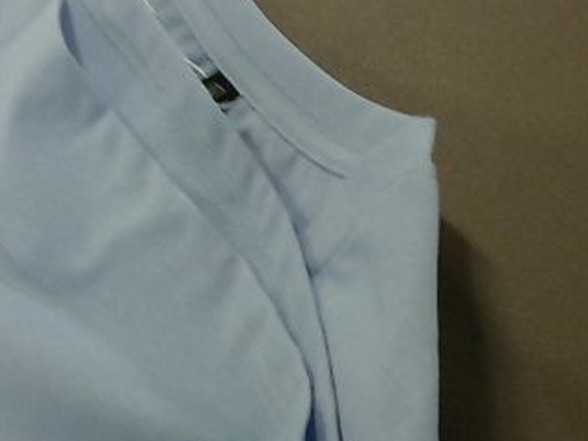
From the viewpoint of this photo, the spot at pixel (246,73) is 33.1 cm away.
In this image, the depth of the spot at pixel (149,237) is roughly 32.0 cm.
In this image, the depth of the spot at pixel (365,155) is roughly 30.6 cm.
